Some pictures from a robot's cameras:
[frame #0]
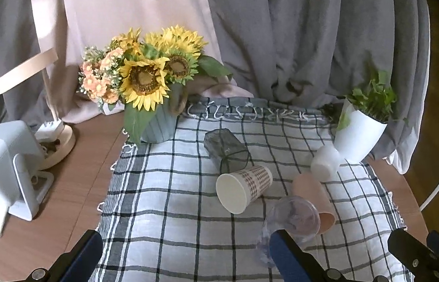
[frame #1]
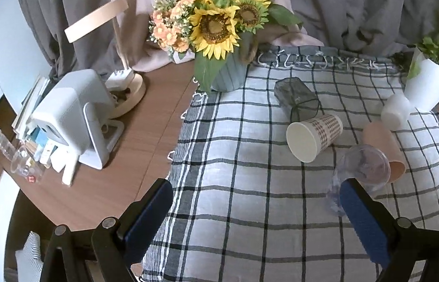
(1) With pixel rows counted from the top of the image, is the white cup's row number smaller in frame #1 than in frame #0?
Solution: yes
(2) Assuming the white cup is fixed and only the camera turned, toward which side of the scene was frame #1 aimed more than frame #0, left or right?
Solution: left
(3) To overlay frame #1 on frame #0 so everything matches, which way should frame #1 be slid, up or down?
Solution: down
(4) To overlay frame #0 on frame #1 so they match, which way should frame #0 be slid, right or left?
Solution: right
